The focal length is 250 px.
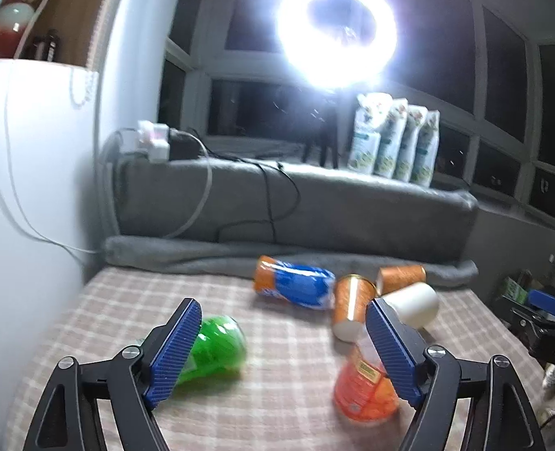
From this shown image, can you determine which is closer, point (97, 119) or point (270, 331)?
point (270, 331)

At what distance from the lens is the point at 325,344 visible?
0.320 m

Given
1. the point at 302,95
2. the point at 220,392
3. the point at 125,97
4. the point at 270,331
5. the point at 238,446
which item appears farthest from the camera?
the point at 302,95

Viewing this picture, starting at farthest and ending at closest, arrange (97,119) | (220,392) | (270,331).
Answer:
(97,119)
(270,331)
(220,392)

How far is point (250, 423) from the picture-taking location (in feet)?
0.646

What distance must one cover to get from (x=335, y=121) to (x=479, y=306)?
520mm

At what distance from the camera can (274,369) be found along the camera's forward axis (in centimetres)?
27.2

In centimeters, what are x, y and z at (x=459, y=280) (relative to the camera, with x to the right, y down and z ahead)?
(41.3, 12.2, 45.1)

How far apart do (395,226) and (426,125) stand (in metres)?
0.359

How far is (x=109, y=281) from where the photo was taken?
373mm

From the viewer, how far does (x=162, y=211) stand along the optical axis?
451 millimetres

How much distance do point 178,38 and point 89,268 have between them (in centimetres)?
95.4

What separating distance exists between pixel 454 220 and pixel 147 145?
2.171 feet

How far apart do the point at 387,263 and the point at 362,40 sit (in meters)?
0.532

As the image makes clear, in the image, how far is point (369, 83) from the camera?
1.040 m

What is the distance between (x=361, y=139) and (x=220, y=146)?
2.440 feet

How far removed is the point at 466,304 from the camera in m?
0.404

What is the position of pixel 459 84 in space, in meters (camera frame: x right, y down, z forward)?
(1.077, -0.860, 1.023)

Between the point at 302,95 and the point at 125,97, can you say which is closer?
the point at 125,97

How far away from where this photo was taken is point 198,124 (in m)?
1.074

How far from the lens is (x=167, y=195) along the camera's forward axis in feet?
1.444

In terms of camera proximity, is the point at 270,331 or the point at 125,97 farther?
the point at 125,97

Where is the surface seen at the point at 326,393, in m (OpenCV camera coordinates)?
(0.057, 0.195, 0.241)
